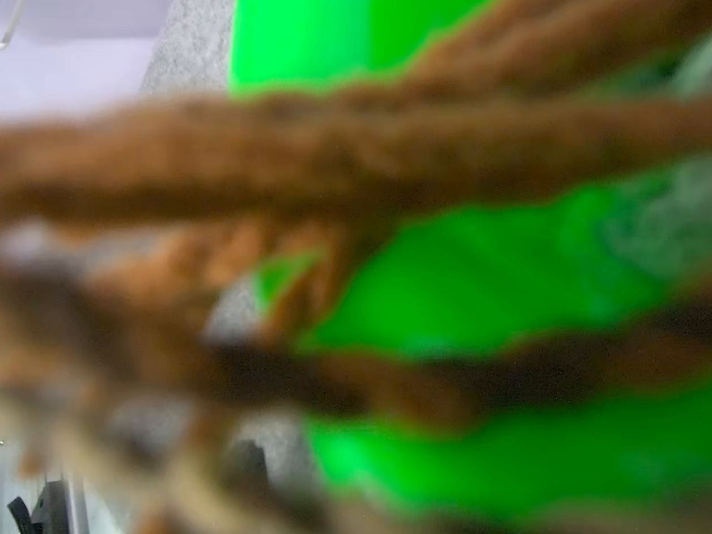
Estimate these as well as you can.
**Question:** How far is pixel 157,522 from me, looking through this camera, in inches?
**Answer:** It's roughly 2.9 inches from the lens.

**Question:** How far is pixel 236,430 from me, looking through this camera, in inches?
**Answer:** It's roughly 3.5 inches from the lens.

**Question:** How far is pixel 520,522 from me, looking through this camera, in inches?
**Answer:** It's roughly 2.9 inches from the lens.

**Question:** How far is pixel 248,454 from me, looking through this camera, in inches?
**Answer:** It's roughly 5.9 inches from the lens.

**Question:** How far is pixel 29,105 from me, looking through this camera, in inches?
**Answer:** It's roughly 14.4 inches from the lens.

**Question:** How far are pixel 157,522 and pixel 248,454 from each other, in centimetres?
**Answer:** Around 7.8 centimetres, point to point.

